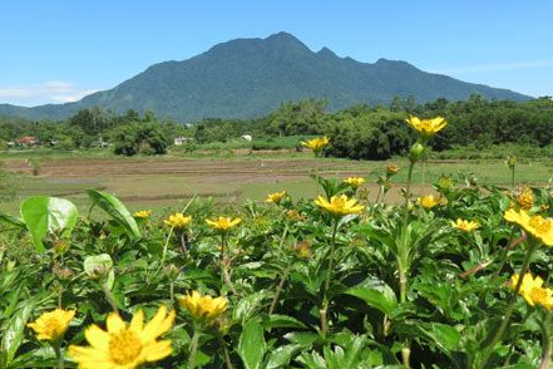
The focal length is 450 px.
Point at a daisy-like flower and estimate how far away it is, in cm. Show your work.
Location: (123, 348)
Opposite edges: (79, 368), (173, 321)
Apparent span = sqrt((173 - 79)^2 + (368 - 321)^2) = 105 px
Real span: about 2.9 cm
Depth = focal length * real span / apparent span = 450 * 2.9 / 105 = 12.4 cm
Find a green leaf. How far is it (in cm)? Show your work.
Location: (16, 330)
Opposite edges: (5, 363), (29, 299)
Apparent span = sqrt((29 - 5)^2 + (363 - 299)^2) = 68 px
Real span: about 2.6 cm
Depth = focal length * real span / apparent span = 450 * 2.6 / 68 = 17.2 cm
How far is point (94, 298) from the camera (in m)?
0.200
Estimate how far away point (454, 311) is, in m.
0.192
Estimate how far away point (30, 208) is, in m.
0.186
